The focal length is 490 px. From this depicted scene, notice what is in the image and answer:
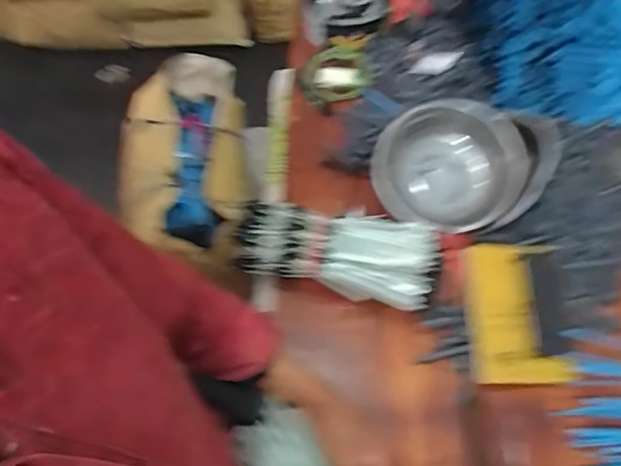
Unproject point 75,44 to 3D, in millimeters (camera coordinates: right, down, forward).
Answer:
(-1190, -953, 2491)

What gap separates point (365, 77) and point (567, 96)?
42.8 centimetres

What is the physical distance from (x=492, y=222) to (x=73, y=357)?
0.691 metres

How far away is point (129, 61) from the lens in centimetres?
255.6

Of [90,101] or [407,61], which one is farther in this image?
[90,101]

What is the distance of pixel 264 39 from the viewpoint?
254.4 centimetres

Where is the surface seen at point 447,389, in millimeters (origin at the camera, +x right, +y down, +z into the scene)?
(211, 242, 761)

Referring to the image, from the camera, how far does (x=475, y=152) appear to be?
877 millimetres

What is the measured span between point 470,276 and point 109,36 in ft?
7.804

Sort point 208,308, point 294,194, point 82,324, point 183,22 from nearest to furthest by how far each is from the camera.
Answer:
point 82,324, point 208,308, point 294,194, point 183,22

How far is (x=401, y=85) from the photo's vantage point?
106.7 cm

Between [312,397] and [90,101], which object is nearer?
[312,397]

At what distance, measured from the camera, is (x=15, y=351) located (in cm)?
22.7

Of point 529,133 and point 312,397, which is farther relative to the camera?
point 529,133

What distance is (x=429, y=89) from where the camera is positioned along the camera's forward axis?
1040 millimetres

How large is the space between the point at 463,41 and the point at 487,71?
0.128m

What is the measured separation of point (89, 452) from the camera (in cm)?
24.2

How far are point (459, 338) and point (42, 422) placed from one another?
0.671 m

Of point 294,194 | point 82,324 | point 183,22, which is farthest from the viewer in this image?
point 183,22

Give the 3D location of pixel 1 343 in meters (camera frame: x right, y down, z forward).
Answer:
(-0.139, 0.050, 0.222)

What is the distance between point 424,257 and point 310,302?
20.9 centimetres

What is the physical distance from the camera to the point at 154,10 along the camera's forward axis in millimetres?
2255

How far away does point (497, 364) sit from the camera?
76.0 cm
